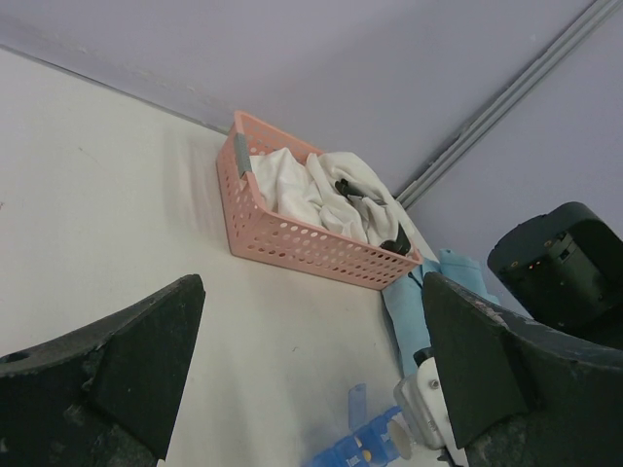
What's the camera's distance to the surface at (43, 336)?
The depth of the surface at (43, 336) is 265mm.
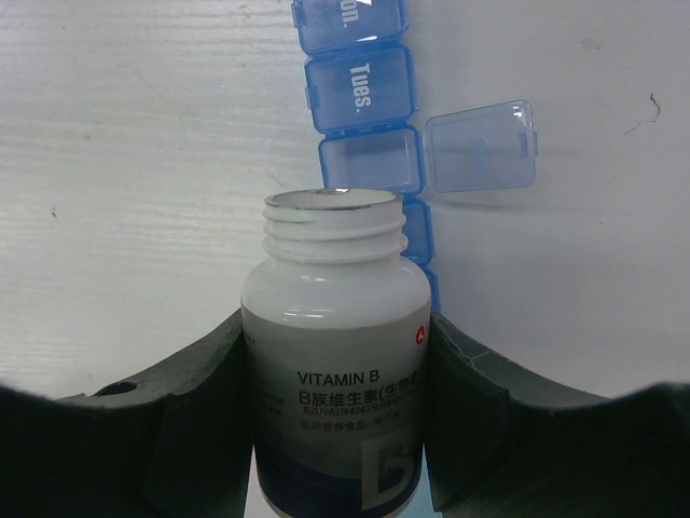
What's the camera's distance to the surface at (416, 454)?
The depth of the surface at (416, 454) is 113mm.
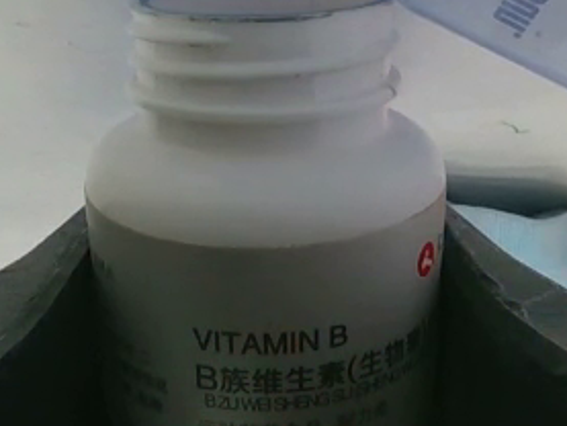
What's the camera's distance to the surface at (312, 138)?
The depth of the surface at (312, 138) is 93mm.
